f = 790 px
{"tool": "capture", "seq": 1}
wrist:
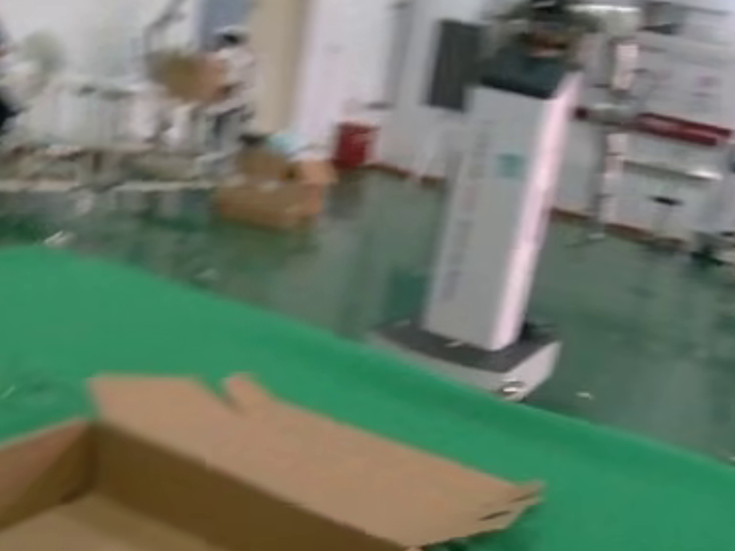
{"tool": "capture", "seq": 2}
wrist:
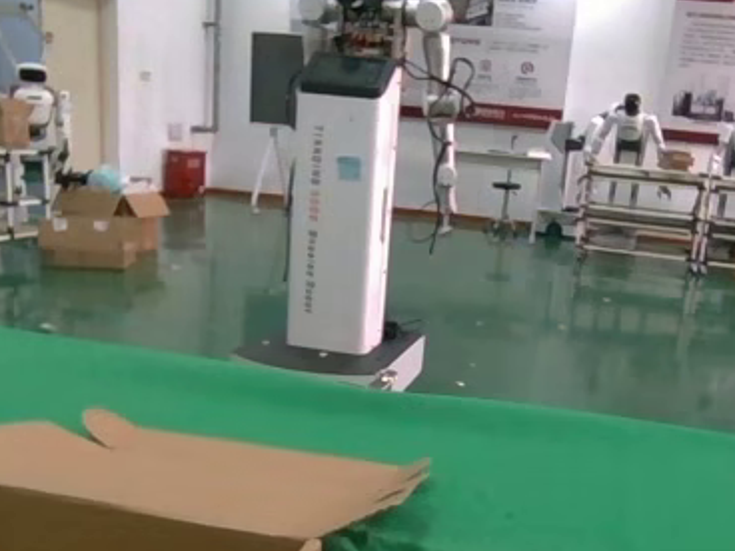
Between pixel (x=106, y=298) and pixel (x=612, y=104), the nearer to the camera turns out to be pixel (x=106, y=298).
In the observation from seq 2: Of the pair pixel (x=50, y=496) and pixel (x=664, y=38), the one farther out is pixel (x=664, y=38).
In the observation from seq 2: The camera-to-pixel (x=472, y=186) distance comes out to 677 cm.
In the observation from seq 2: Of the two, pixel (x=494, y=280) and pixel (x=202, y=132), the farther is pixel (x=202, y=132).
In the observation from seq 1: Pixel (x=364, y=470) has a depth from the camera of 61 cm.
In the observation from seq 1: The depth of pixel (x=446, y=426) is 74 cm.
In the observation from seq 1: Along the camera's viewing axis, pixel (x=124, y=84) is 530 cm out.
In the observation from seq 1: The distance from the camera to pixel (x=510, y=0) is 261 cm.
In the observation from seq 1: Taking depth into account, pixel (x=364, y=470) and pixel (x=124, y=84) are 511 cm apart.
